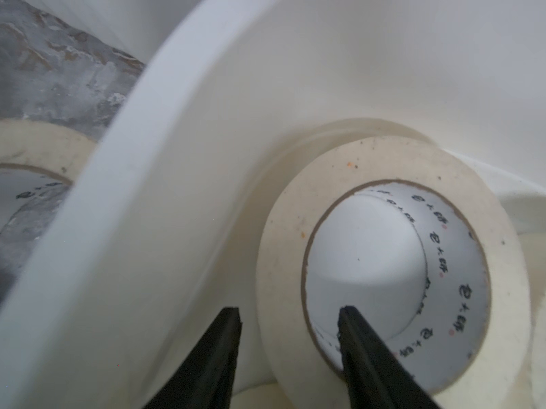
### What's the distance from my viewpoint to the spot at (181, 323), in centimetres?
I'd estimate 11.7 centimetres.

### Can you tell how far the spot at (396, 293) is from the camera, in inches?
Maybe 5.0 inches.

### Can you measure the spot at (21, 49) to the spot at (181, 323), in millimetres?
About 164 millimetres apart.

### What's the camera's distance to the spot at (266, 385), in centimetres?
Estimated at 11.7 centimetres.

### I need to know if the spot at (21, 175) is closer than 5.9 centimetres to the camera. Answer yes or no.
no

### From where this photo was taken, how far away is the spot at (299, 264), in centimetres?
Looks like 8.9 centimetres.

